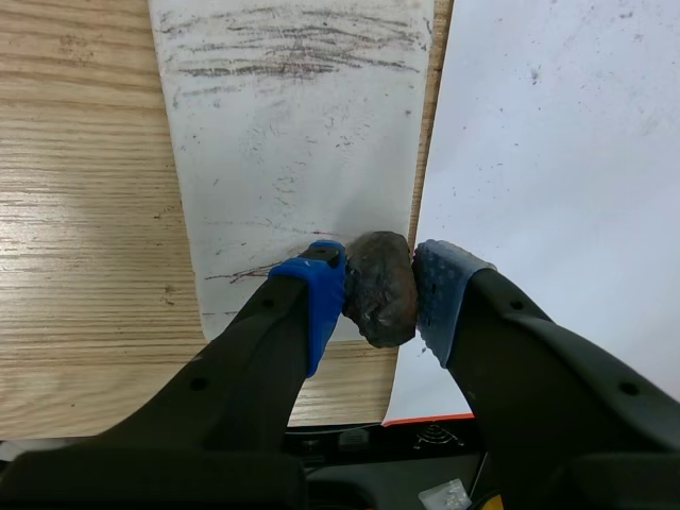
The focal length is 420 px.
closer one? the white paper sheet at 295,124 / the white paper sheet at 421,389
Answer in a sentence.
I'd say the white paper sheet at 295,124.
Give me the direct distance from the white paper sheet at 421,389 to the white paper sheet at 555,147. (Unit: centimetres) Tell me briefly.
Estimated: 9.8 cm.
